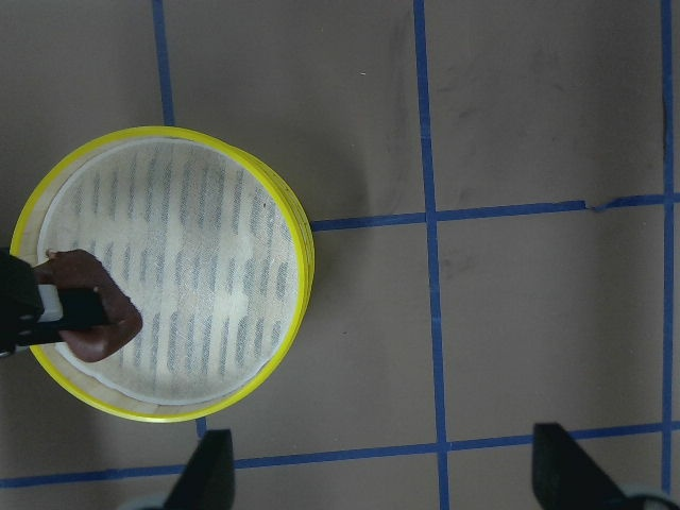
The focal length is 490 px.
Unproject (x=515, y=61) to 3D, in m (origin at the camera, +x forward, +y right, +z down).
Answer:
(0.468, 0.165, -0.184)

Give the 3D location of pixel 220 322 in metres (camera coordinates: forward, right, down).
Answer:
(0.407, -0.100, 0.055)

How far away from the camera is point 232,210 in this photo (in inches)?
15.54

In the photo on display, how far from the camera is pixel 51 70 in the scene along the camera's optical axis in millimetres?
461

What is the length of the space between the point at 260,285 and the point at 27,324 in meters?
0.166

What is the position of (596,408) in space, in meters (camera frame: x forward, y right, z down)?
(0.512, 0.264, 0.159)

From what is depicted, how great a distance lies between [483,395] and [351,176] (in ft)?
0.856

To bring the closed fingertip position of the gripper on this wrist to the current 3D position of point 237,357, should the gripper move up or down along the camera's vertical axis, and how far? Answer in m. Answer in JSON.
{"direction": "down", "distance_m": 0.026}

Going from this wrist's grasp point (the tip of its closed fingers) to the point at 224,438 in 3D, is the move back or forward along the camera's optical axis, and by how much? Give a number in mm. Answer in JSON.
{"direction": "back", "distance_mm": 22}

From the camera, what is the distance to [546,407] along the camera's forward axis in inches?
20.09

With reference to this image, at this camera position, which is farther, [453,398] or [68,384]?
[453,398]

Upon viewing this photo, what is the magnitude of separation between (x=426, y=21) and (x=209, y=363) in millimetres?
366

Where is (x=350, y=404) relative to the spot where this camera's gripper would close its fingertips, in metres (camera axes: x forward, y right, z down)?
(0.345, -0.004, 0.095)

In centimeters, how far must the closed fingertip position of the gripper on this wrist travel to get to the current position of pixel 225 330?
27.0

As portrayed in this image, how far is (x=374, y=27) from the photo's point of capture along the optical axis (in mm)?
462

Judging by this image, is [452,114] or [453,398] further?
[453,398]

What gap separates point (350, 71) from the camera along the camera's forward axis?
466mm

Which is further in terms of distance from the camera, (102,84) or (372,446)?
(372,446)

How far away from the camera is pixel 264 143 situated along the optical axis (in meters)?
0.473

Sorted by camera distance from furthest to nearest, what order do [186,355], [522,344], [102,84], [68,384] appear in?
[522,344] > [102,84] > [186,355] > [68,384]

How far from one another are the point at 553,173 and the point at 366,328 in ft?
0.782

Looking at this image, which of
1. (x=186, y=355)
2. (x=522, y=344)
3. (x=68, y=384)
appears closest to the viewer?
(x=68, y=384)

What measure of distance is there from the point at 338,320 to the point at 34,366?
309 mm

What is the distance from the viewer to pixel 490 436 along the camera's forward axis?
51.2cm

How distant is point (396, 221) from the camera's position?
0.484 m

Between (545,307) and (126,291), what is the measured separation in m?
0.392

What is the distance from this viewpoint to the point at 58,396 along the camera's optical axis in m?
0.499
